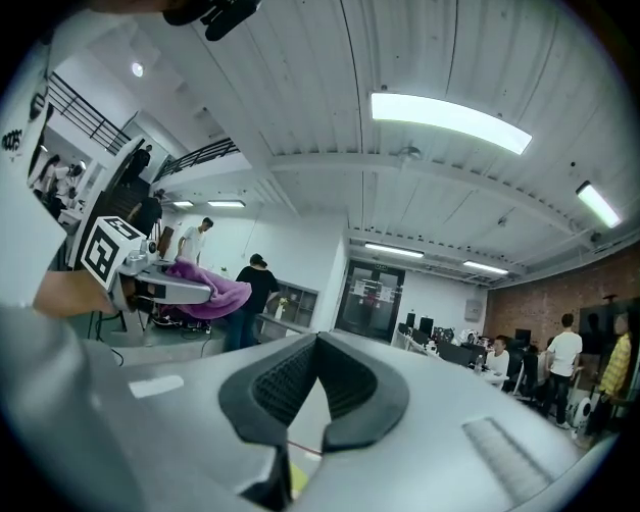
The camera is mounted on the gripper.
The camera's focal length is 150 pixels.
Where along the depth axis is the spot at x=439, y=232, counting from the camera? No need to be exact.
~2.4 m.
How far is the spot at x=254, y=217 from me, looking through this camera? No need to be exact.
~3.3 m.
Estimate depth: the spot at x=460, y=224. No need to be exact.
~2.0 m.
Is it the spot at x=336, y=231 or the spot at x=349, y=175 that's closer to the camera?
The spot at x=349, y=175.
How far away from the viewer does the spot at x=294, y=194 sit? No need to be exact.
~2.6 m.
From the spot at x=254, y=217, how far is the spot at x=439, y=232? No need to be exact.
~3.8 m.
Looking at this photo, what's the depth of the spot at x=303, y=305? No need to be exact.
~2.4 m.
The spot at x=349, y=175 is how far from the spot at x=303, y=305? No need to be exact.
~2.0 m.
